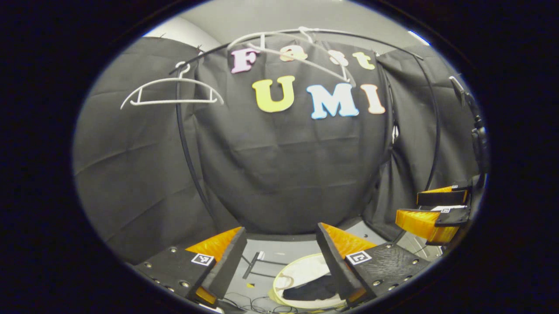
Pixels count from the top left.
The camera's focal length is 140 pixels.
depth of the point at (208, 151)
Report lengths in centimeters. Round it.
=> 100 centimeters
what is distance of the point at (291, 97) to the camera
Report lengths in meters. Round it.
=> 0.94 meters
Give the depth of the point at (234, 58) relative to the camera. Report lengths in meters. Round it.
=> 0.90 meters
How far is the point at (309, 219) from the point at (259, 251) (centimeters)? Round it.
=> 53 centimeters
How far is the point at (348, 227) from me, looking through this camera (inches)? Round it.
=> 41 inches
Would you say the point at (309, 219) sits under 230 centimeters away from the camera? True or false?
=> true
